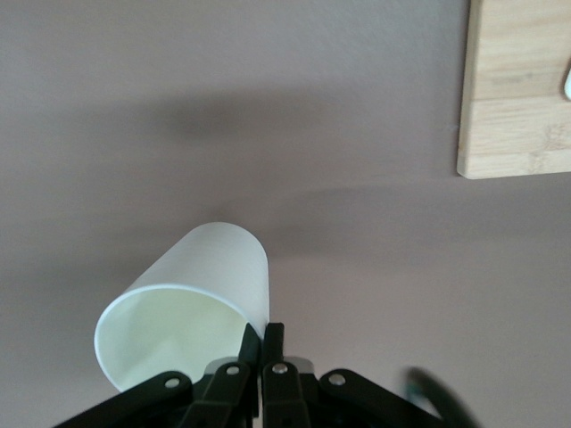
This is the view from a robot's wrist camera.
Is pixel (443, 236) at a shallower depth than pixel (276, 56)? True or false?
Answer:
False
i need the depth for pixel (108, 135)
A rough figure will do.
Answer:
About 25 centimetres
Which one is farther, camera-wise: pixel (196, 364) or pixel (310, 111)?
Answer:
Pixel (310, 111)
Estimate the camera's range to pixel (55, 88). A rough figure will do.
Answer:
About 24 centimetres
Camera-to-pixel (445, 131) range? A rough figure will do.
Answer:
About 25 centimetres
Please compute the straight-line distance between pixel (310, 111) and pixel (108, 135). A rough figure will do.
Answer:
About 15 centimetres
